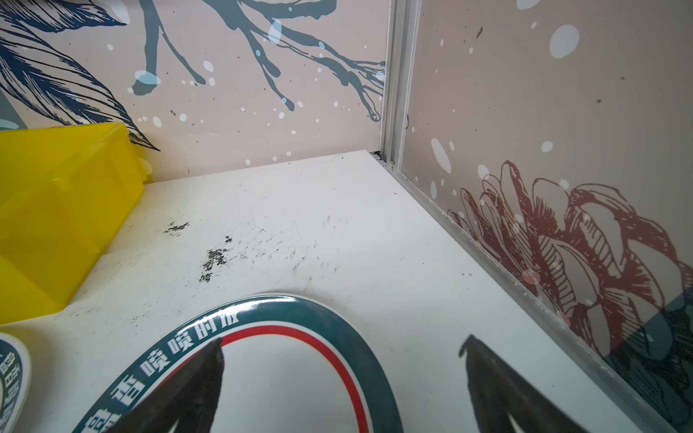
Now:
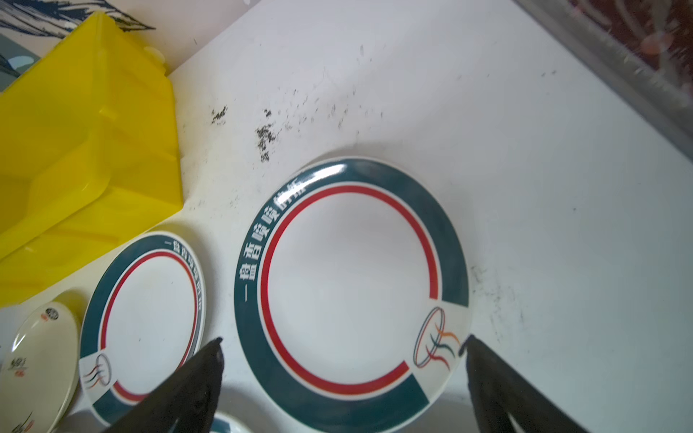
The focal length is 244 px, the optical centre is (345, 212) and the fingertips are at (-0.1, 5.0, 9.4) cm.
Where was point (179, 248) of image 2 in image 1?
[8, 366]
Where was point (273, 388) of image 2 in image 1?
out of view
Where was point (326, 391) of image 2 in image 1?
out of view
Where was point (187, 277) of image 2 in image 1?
out of view
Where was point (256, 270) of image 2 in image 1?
[115, 424]
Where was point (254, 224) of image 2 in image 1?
[152, 350]
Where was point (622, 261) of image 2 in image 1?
out of view
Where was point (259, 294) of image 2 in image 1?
out of view
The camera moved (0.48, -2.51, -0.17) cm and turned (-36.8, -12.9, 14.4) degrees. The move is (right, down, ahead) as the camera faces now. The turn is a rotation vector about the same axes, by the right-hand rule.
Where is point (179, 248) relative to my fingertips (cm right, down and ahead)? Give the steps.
Match in image 1: (8, 366)
Lens distortion: small, but non-square pixels can throw off triangulation
Depth ≈ 27.0 cm
Right of the camera ≈ -18.5 cm
Down from the camera ≈ 3.7 cm
From the fingertips = (right, down, depth) − fingertips = (-18.5, 3.7, 27.0) − (-0.1, 5.0, 9.4) = (-18.4, -1.3, 17.6) cm
Would closing now pinch that exact spot? no
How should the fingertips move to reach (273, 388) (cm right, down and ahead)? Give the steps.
Match in image 1: out of view, so can't triangulate
Depth ≈ 19.6 cm
Right of the camera ≈ -5.8 cm
Down from the camera ≈ 13.3 cm
From the fingertips = (right, down, depth) − fingertips = (-5.8, 13.3, 19.6) − (-0.1, 5.0, 9.4) = (-5.7, 8.3, 10.2) cm
Would closing now pinch that exact spot? no
